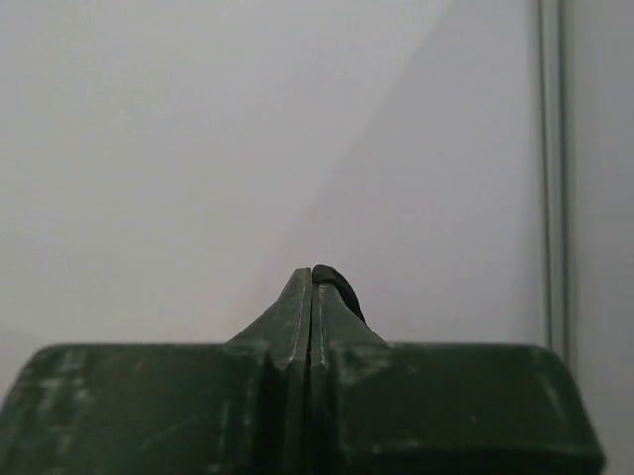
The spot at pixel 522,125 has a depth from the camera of 0.489m.
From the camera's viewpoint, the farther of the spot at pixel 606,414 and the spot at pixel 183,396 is the spot at pixel 606,414.
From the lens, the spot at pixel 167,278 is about 0.496m away.
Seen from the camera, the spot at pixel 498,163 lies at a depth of 0.500m.
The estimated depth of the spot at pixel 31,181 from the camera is 0.457m.
